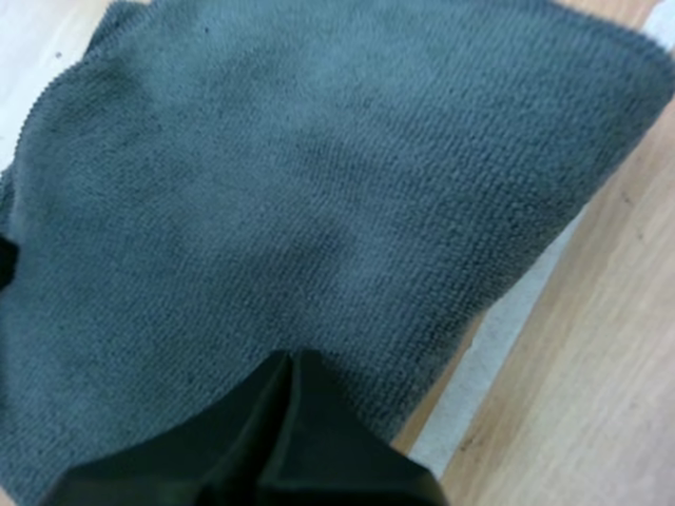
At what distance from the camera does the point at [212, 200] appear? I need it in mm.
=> The camera sees the point at [212, 200] at a depth of 131 mm.
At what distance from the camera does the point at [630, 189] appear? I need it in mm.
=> The camera sees the point at [630, 189] at a depth of 135 mm.
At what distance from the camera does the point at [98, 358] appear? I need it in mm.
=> The camera sees the point at [98, 358] at a depth of 128 mm.
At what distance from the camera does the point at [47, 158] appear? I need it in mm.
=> The camera sees the point at [47, 158] at a depth of 139 mm.
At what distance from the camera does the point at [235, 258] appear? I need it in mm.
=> The camera sees the point at [235, 258] at a depth of 122 mm.
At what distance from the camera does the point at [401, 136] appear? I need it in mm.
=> The camera sees the point at [401, 136] at a depth of 112 mm.
